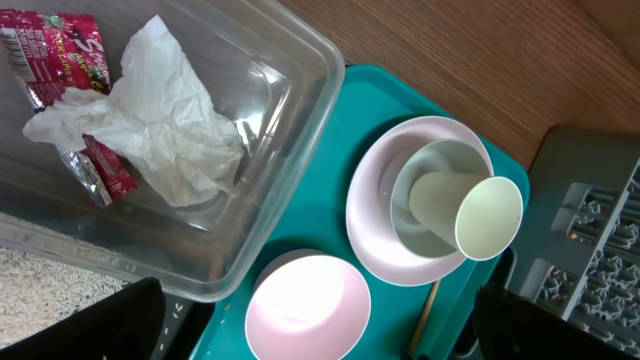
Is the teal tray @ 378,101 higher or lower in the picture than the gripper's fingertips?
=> higher
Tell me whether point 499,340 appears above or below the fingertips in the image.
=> below
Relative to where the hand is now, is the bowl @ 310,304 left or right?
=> left
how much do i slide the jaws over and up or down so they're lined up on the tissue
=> 0.123 meters left, then 0.007 meters up
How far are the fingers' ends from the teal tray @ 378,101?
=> 0.271 meters
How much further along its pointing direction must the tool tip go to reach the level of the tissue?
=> 0.164 meters
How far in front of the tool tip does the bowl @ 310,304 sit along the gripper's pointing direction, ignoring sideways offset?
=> 0.175 meters
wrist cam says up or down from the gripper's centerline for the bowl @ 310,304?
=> down
